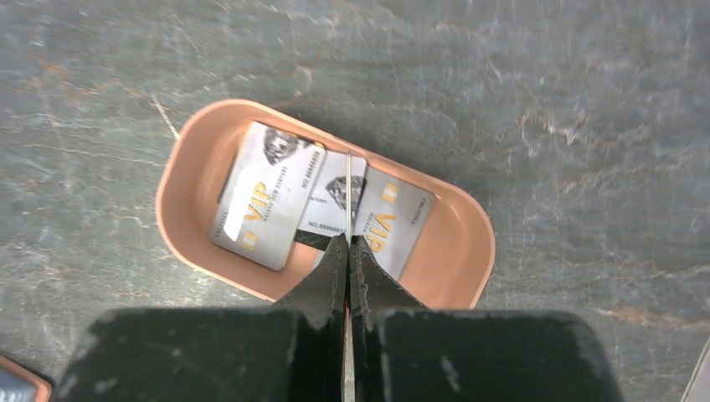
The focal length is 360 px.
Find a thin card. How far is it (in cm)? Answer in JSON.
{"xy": [280, 159], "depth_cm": 23.5}
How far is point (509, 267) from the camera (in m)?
0.24
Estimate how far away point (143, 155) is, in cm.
25.2
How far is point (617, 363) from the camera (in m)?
0.23
